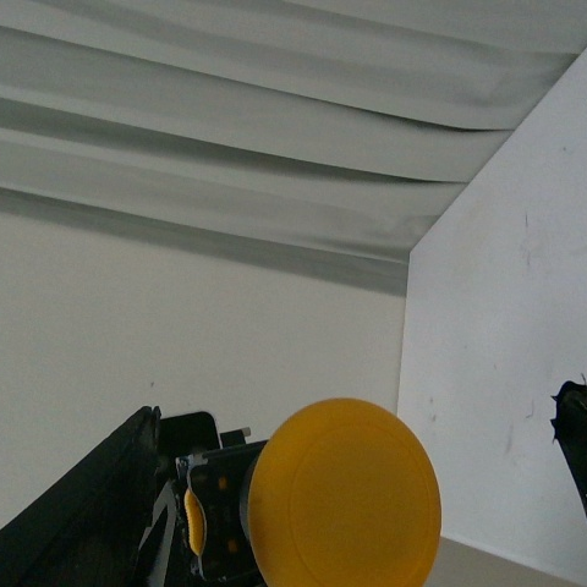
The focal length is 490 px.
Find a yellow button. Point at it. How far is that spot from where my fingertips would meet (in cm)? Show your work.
Where the fingertips would meet: at (336, 408), depth ≈ 10.0 cm
Yellow button: at (344, 504), depth ≈ 7.8 cm
Ahead = object depth − fingertip depth = 7.8 − 10.0 = -2.2 cm
Right of the fingertips ≈ -0.1 cm
Down from the fingertips ≈ 1.0 cm
Distance = √(ahead² + right² + down²) = √((-2.2)² + (-0.1)² + 1.0²) = 2.4 cm
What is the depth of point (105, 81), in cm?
56.0
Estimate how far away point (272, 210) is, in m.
0.822
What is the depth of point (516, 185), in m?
0.572
